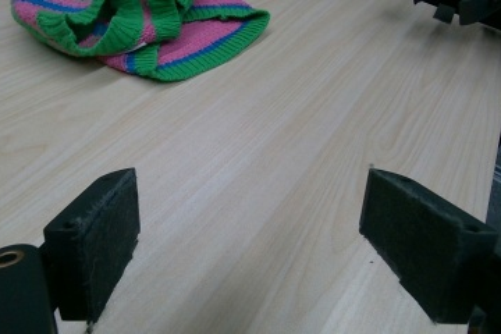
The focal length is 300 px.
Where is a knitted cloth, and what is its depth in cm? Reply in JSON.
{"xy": [163, 39], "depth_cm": 24.7}
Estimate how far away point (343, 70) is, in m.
0.268
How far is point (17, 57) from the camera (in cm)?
22.7
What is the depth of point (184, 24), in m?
0.279
